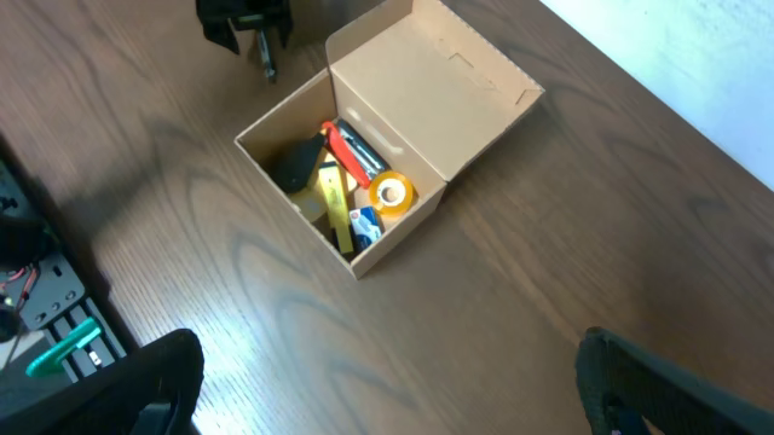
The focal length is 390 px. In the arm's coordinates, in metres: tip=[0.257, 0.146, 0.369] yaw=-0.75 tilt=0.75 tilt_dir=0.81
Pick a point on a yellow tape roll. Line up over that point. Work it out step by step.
Yellow tape roll: pixel (391, 191)
Going straight down, the gripper lands at: (380, 350)
Gap right in the image ≈ 0.010 m
Gap up in the image ≈ 0.191 m
Image right, in the arm's axes = (cos(yaw), sin(yaw)) = (cos(-0.75), sin(-0.75)) = (0.732, -0.682)
Image up, in the arm's axes = (-sin(yaw), cos(yaw)) = (0.682, 0.732)
Move = gap right · image right + gap up · image up = 0.010 · (0.732, -0.682) + 0.191 · (0.682, 0.732) = (0.138, 0.133) m
New position = tip + move = (0.257, 0.146) + (0.138, 0.133) = (0.395, 0.279) m
Distance to move = √(0.138² + 0.133²) = 0.192 m
Lined up before the move (within 0.02 m)? 0.192 ≥ 0.02, so no
